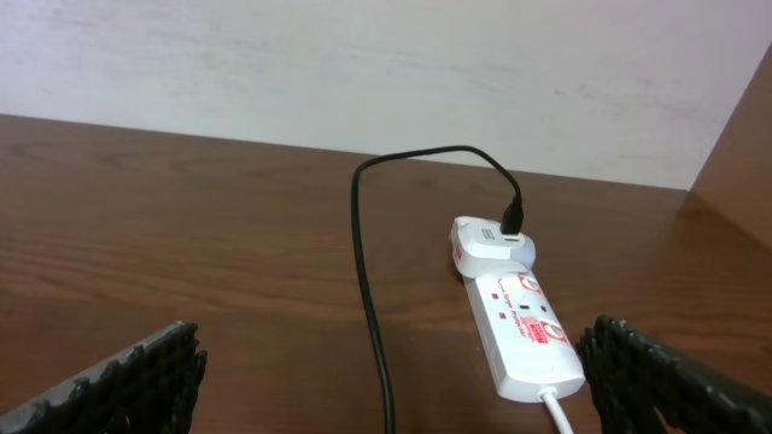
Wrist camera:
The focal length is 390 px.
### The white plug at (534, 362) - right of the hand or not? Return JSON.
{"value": true}

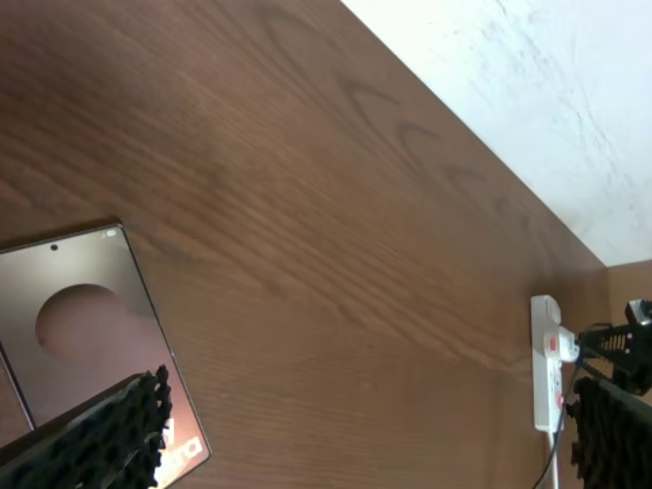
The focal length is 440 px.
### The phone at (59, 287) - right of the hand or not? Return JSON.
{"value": false}

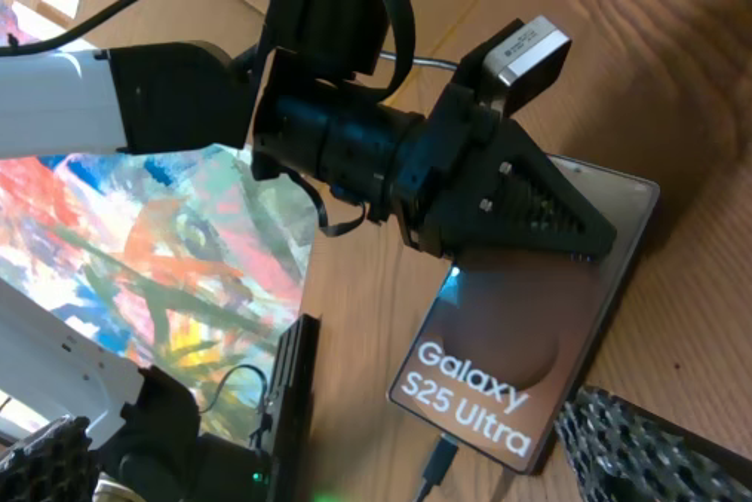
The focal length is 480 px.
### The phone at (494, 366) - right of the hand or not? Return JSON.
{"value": true}

